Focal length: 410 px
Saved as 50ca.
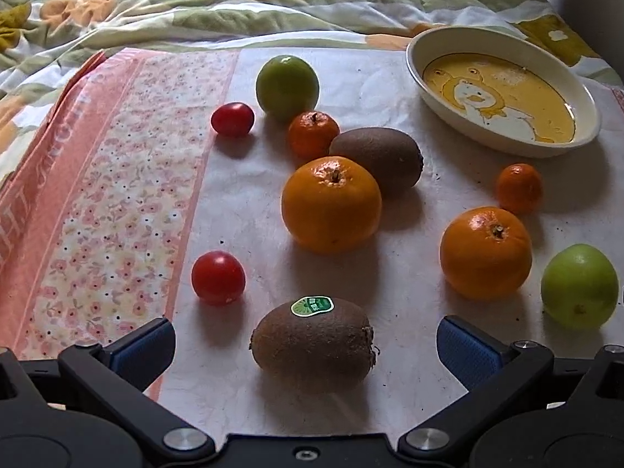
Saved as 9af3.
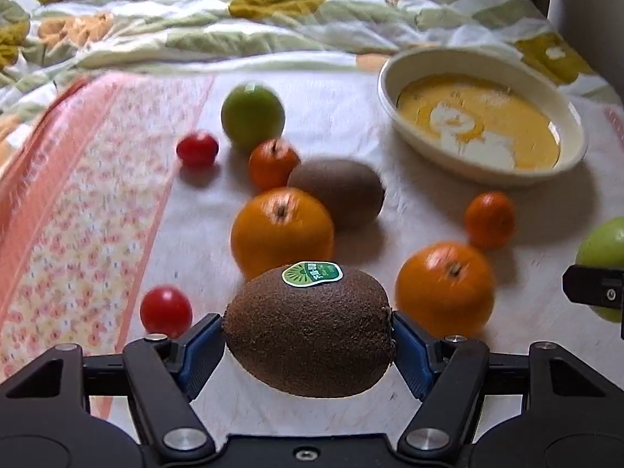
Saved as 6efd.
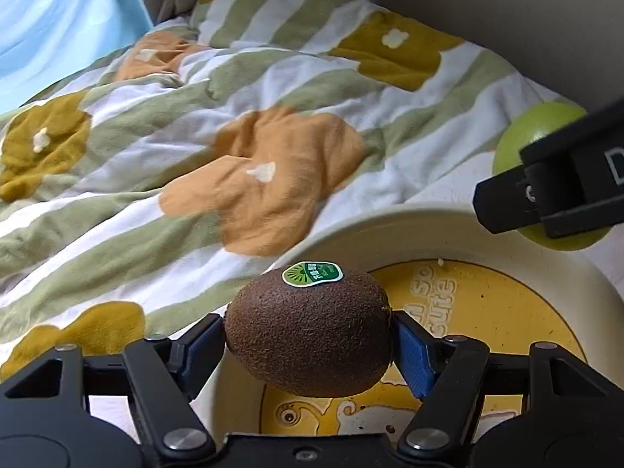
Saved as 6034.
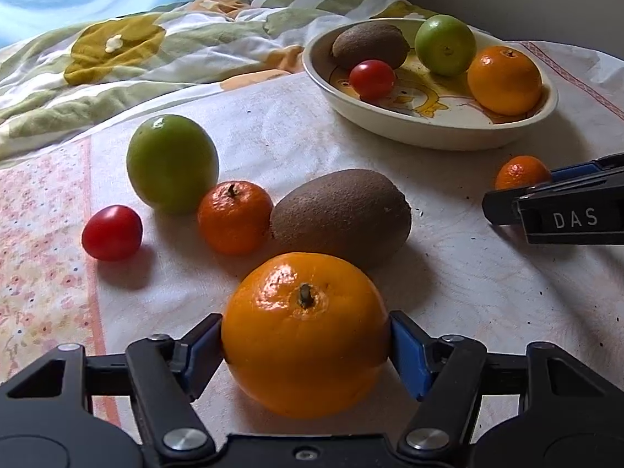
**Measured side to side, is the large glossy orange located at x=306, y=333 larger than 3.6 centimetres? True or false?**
True

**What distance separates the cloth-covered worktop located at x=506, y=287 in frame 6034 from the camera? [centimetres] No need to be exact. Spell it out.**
Nineteen centimetres

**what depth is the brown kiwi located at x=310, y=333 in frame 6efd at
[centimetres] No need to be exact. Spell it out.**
Twelve centimetres

